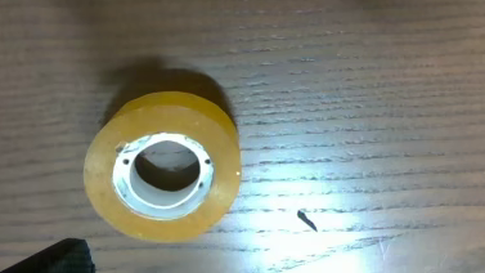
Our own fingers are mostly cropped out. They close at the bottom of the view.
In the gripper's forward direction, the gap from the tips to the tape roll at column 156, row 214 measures 5.2 cm.
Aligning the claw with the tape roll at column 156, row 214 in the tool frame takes 4.6 cm to the left and 2.8 cm down.
